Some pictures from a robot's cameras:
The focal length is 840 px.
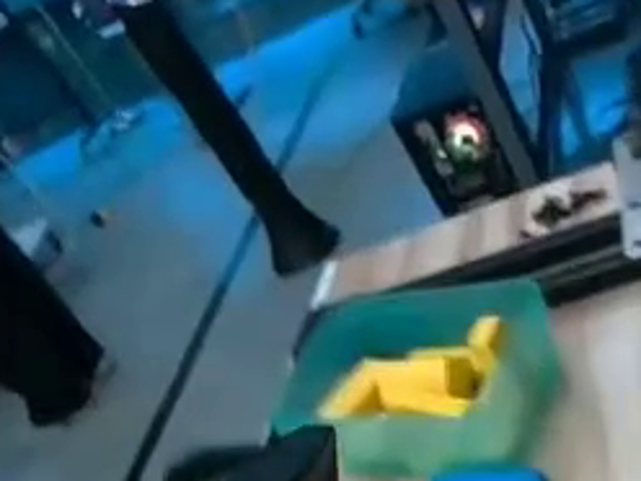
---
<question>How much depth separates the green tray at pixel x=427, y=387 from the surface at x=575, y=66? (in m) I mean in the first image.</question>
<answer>~2.0m</answer>
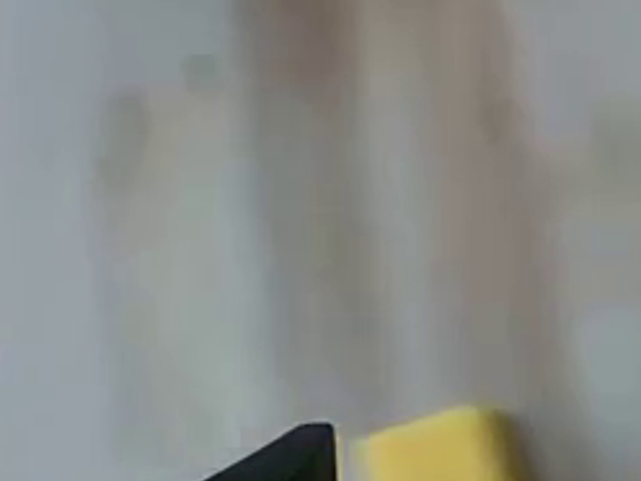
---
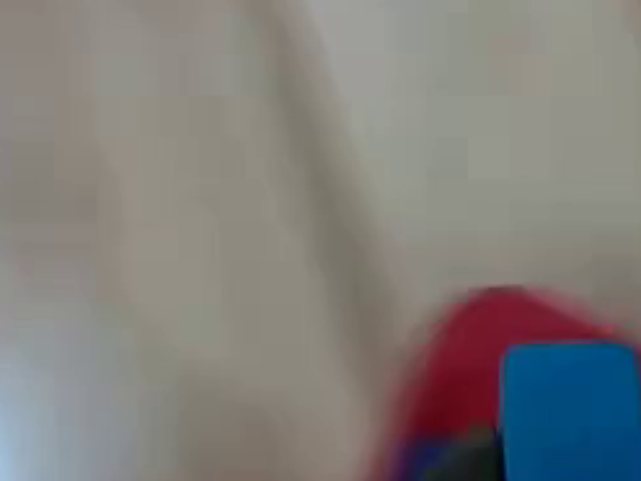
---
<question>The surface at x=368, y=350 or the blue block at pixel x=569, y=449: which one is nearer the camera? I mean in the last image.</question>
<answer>the blue block at pixel x=569, y=449</answer>
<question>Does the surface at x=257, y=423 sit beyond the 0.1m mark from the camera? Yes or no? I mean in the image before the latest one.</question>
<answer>yes</answer>
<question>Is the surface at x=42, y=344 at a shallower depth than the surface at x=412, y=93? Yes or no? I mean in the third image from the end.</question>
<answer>no</answer>
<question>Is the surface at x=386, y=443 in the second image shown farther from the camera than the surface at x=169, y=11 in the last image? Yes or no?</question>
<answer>no</answer>
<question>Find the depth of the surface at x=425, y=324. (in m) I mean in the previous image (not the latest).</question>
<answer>~0.2m</answer>
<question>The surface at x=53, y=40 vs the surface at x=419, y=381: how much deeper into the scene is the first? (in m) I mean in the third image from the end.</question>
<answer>~4.3m</answer>
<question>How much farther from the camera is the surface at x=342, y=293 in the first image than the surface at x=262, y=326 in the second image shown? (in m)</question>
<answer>0.6m</answer>
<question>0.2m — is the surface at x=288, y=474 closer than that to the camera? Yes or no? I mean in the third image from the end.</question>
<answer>yes</answer>
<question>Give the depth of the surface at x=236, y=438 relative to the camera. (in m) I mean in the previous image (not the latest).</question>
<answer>~0.2m</answer>
